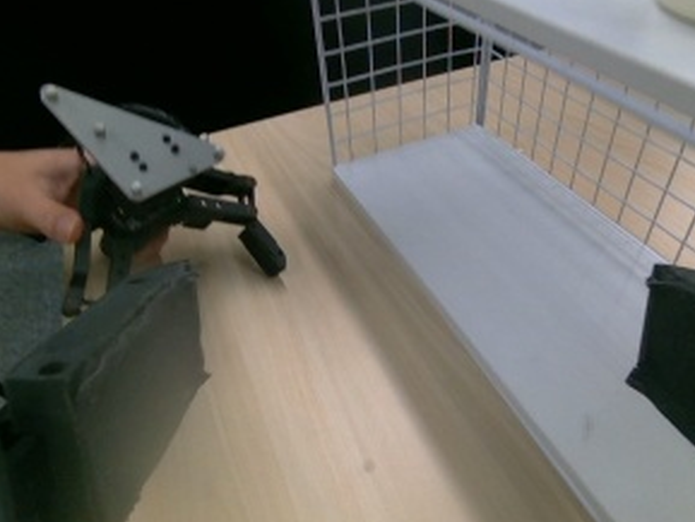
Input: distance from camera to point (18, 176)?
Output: 32.6 cm
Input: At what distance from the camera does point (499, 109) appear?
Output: 53.7 cm
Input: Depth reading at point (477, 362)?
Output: 30.9 cm
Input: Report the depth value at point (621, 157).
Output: 45.4 cm
